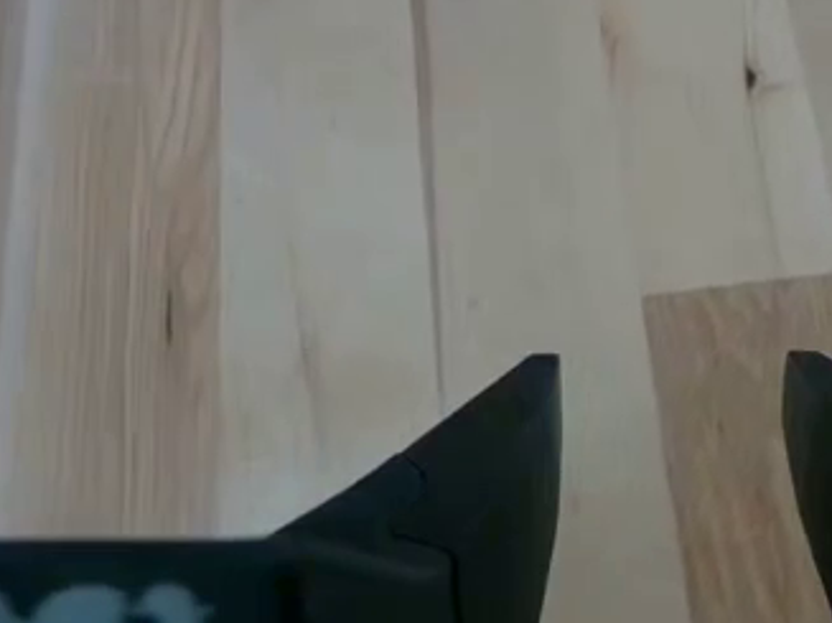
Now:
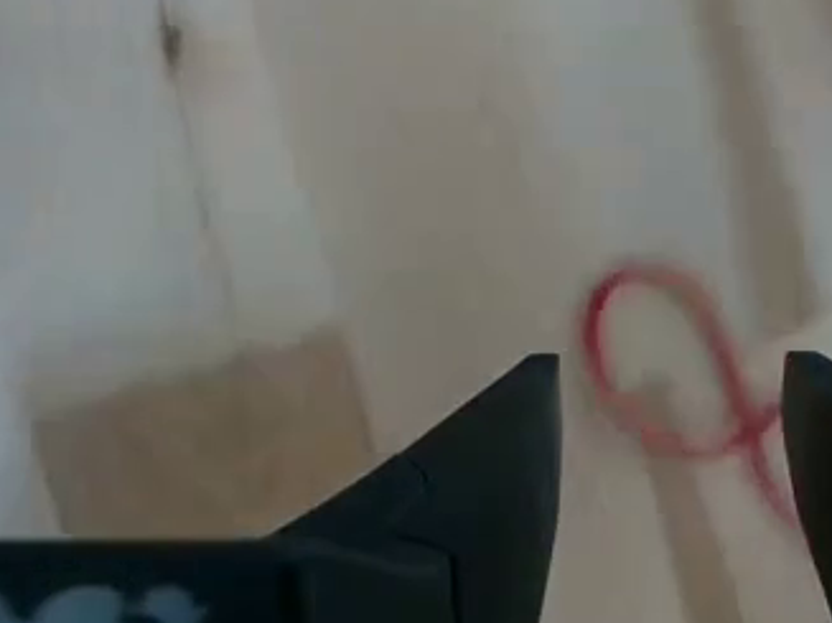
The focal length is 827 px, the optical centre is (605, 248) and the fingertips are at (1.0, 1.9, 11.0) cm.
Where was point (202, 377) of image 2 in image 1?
[753, 290]
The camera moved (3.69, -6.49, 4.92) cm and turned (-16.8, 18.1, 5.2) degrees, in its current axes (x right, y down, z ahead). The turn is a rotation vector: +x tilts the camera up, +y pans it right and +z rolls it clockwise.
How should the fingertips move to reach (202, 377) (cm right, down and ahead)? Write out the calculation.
In image 1: (753, 290)
Lens distortion: small
Without the rotation = (753, 290) rotated by (16.8, -18.1, -5.2) degrees = (480, 40)
Disparity in y = 40 - 377 = -337 px
Pixels from centre = 40 - 248 = -208 px
Depth = (focal length * move down - pixels from centre * move ahead) / disparity = (827 * (-6.49) - (-208) * 4.92) / (-337) = (-5367.23 - (-1023.36)) / (-337) = -4343.87 / (-337) = 12.9 cm
Right of the camera = (x - centre x) * depth / focal length = (202 - 605) * 12.9 / 827 = -6.3 cm
Down from the camera = (y - centre y) * depth / focal length = (377 - 248) * 12.9 / 827 = 2.0 cm
From the fingertips = (right, down, depth) - fingertips = (-6.3, 2.0, 12.9) - (1.0, 1.9, 11.0) = (-7.3, 0.1, 1.9) cm
Would the fingertips close on that exact spot? no
